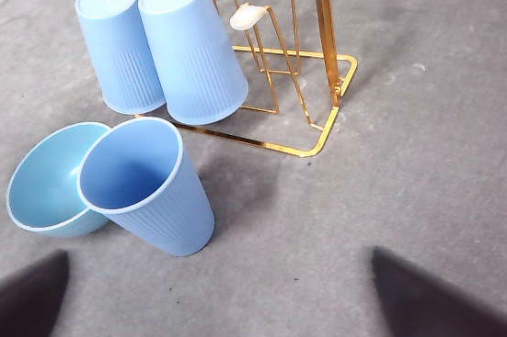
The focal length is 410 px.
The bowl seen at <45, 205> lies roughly 13.5 inches from the fingertips.
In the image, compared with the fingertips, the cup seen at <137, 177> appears higher.
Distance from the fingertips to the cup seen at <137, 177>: 9.6 inches.
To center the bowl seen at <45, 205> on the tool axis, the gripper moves 6.9 inches to the left and 4.7 inches down.
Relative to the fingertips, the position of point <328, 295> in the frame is lower.
